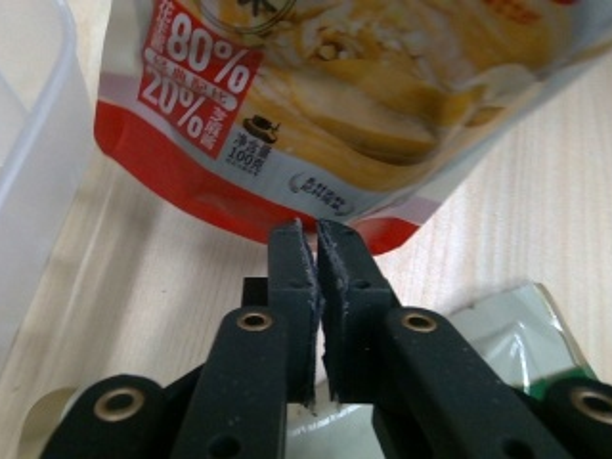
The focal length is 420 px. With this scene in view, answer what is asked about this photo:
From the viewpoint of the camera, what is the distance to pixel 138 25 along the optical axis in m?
0.087

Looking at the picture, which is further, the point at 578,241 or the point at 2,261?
the point at 578,241

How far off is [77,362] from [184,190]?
0.064m

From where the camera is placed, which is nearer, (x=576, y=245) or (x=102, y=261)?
(x=102, y=261)

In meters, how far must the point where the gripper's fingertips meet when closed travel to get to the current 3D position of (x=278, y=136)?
0.034

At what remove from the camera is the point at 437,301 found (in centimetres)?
14.9

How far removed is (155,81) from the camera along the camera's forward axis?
0.281 ft

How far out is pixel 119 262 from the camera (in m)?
0.133

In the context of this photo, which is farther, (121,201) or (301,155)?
(121,201)

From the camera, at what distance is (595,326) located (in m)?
0.158

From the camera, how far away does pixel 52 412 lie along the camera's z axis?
0.372 feet

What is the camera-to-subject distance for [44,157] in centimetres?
11.6

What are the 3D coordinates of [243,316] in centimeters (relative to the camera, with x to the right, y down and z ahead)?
(-1.0, 1.4, 6.7)

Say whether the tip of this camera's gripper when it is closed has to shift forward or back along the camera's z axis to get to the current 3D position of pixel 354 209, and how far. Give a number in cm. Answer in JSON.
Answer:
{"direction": "back", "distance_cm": 1.8}

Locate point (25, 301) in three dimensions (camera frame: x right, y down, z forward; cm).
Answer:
(-8.6, 2.2, 12.0)

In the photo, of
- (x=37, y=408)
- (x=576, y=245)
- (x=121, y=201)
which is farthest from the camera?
(x=576, y=245)

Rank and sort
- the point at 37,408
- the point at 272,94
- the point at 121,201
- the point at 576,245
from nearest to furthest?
1. the point at 272,94
2. the point at 37,408
3. the point at 121,201
4. the point at 576,245

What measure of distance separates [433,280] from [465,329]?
2.0 centimetres

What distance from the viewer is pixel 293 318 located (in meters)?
0.073

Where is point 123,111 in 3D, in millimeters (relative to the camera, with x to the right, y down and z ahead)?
(-39, -25, 87)

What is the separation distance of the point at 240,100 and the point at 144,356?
0.083 m

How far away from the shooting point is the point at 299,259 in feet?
0.269

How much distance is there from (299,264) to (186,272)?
69 millimetres

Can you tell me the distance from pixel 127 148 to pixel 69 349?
6.9 centimetres

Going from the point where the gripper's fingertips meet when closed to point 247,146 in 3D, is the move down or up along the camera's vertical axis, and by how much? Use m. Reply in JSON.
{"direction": "up", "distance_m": 0.028}

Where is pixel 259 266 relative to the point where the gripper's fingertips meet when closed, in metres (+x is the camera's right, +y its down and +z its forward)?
(-0.017, 0.005, 0.028)

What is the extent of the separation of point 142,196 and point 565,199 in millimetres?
165
